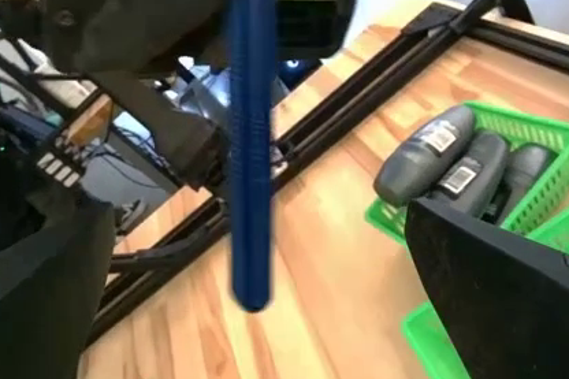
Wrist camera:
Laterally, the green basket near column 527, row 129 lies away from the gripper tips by 24.0 centimetres right.
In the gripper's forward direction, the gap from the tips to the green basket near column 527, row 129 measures 25.7 centimetres.
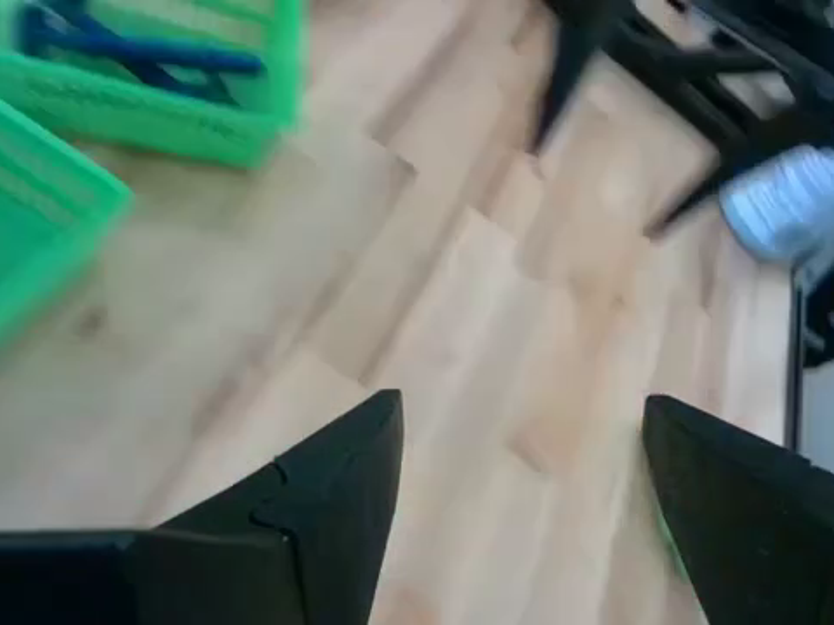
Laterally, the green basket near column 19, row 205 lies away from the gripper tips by 21.9 centimetres left.
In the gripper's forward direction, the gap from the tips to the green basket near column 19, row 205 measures 16.0 centimetres.
